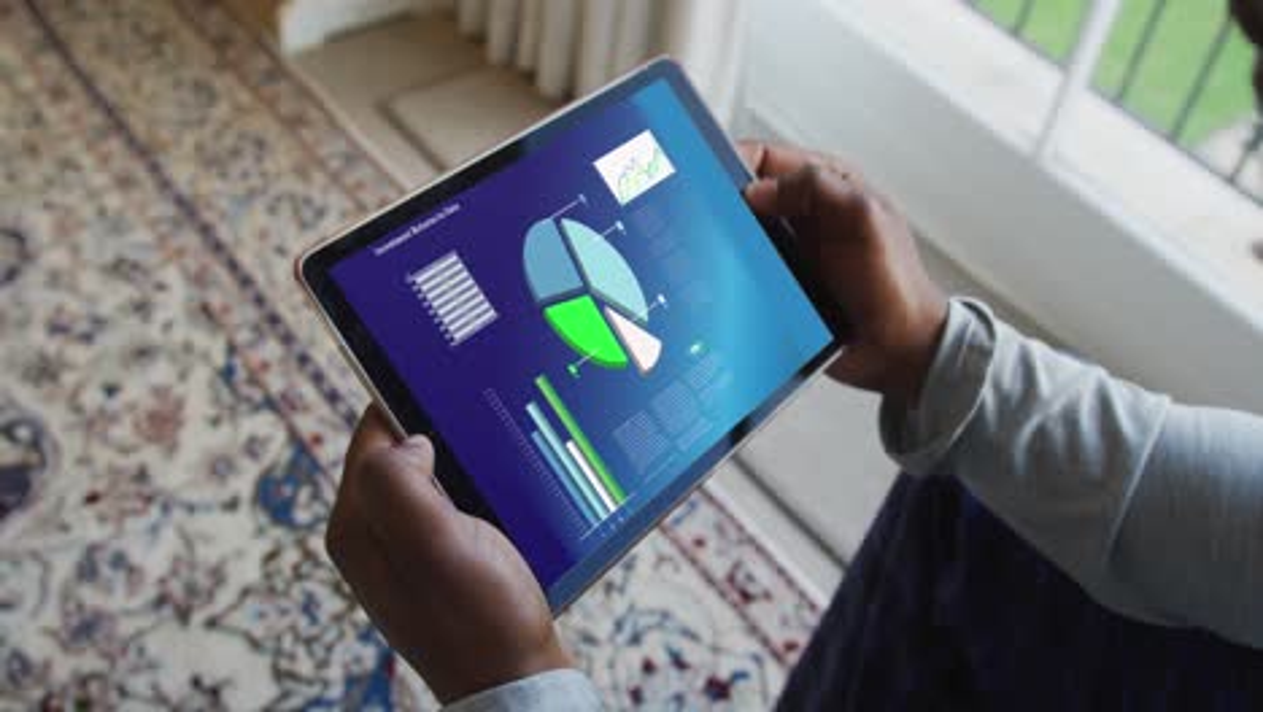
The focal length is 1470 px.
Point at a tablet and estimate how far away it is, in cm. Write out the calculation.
Position in the image: (578, 319)
Endpoints: (400, 427), (751, 217)
Size in pixels = √((751 − 400)² + (427 − 217)²) = 409 px
Real size ≈ 20.0 cm
Distance = focal length × real size ÷ size in pixels = 1470 × 20.0 ÷ 409 = 71.9 cm
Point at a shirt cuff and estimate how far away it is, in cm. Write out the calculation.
Position in the image: (943, 392)
Endpoints: (905, 470), (986, 306)
Size in pixels = √((986 − 905)² + (470 − 306)²) = 183 px
Real size ≈ 9.5 cm
Distance = focal length × real size ÷ size in pixels = 1470 × 9.5 ÷ 183 = 76.3 cm
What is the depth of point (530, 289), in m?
0.709
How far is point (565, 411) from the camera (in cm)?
70.6
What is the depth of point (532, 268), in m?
0.711
